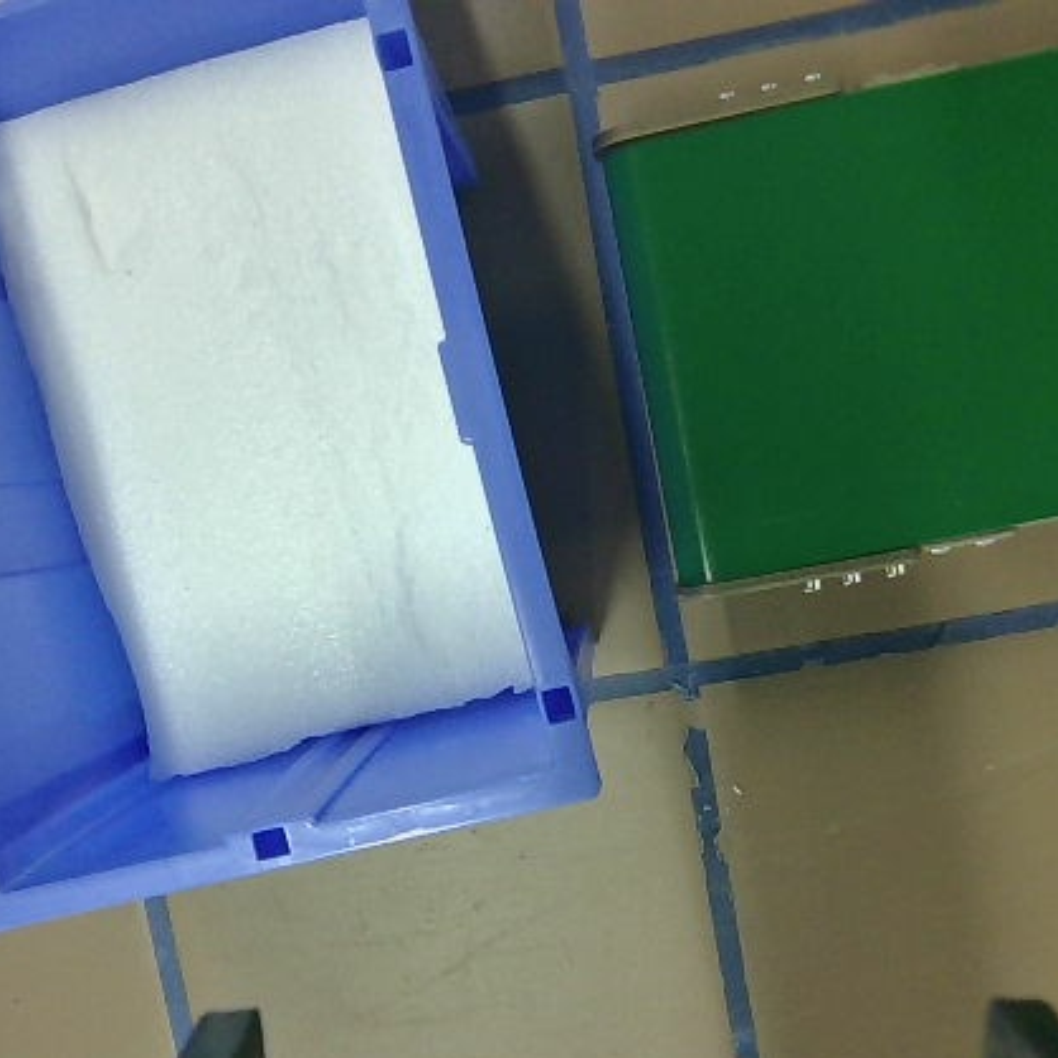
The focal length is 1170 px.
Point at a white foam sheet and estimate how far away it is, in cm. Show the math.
Pixel: (203, 221)
Edges: (166, 75), (337, 729)
Apparent size = sqrt((337 - 166)**2 + (729 - 75)**2) = 676 px
True size ~ 25.2 cm
Depth = focal length * true size / apparent size = 1170 * 25.2 / 676 = 43.6 cm
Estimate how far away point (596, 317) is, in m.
0.463
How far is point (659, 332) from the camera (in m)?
0.392
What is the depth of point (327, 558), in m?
0.445
